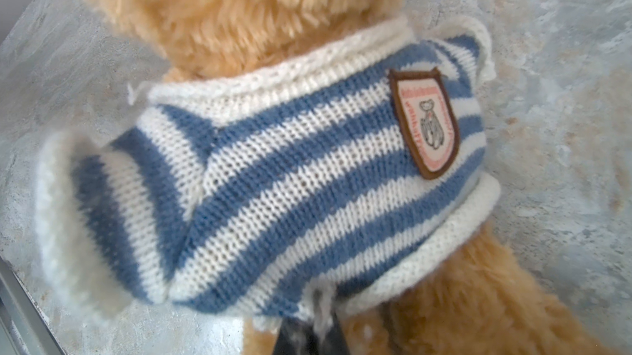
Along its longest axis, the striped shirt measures 14 cm.
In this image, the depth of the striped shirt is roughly 7 cm.
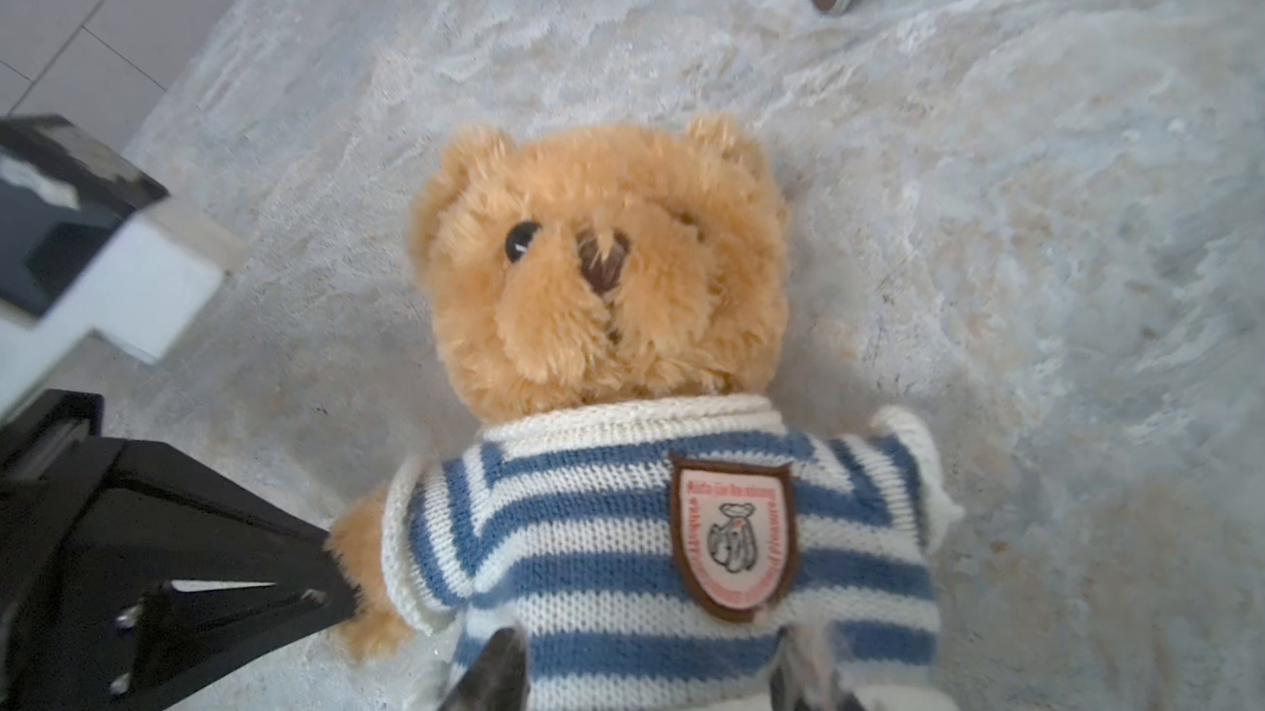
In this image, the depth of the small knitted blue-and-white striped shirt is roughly 14 cm.
